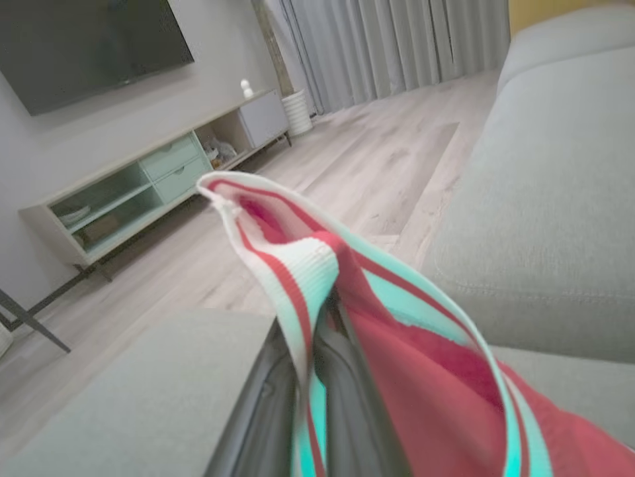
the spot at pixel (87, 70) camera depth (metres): 1.8
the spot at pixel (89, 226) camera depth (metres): 1.8
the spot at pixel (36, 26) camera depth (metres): 1.6
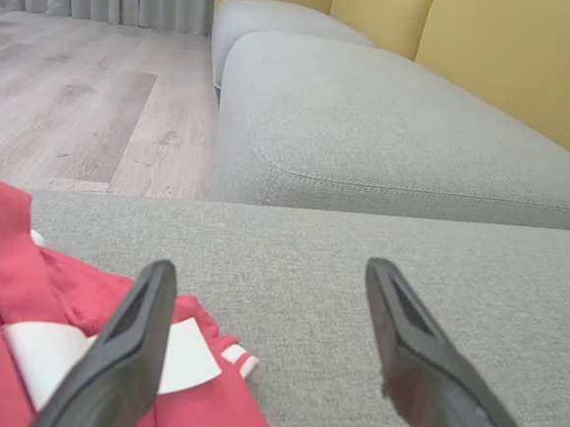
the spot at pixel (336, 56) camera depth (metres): 1.2
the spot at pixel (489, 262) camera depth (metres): 0.3
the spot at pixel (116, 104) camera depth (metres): 1.7
